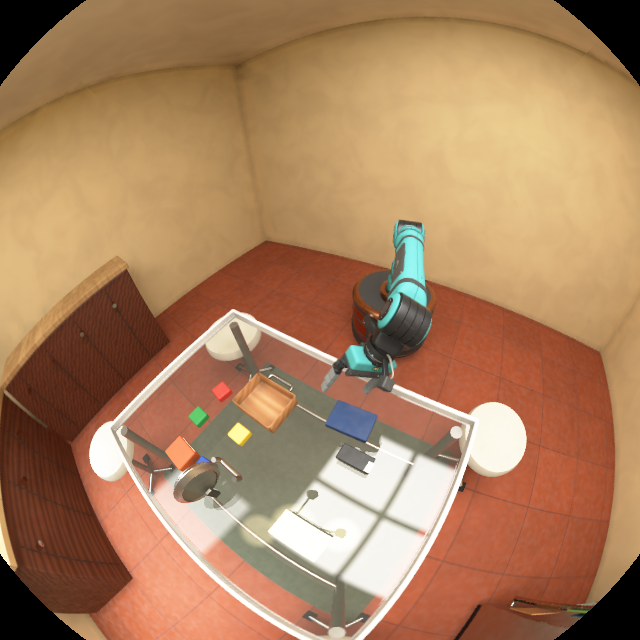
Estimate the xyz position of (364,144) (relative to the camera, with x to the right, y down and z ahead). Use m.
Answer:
(0.421, -1.658, 1.809)

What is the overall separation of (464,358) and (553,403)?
0.921m

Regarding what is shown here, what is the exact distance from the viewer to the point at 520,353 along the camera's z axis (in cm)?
155.3

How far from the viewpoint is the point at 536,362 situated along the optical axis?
1.453 m

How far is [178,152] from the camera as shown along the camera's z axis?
1.793m

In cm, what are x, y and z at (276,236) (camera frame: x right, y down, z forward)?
(-63.2, -121.3, 329.2)

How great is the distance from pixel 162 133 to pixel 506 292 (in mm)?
3854

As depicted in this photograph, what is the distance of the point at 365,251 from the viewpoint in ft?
8.633

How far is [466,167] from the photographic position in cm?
144.4

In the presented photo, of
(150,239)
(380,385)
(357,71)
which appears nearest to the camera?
(380,385)

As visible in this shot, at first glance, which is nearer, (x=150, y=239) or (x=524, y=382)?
(x=524, y=382)

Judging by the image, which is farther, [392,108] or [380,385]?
[392,108]

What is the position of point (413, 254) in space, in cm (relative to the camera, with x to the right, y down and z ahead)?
(22.9, -16.0, 54.0)

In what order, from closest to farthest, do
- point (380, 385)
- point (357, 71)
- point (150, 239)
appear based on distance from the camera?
point (380, 385), point (357, 71), point (150, 239)

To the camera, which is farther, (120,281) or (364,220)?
(364,220)

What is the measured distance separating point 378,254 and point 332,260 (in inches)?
22.31

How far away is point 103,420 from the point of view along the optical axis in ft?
4.466

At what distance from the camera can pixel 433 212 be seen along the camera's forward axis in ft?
6.214

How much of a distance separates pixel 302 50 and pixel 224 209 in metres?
2.150

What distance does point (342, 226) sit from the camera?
258.6cm

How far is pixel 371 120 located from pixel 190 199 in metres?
2.069

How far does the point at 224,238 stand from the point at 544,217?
3512 mm

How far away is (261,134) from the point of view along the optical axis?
2.255 metres
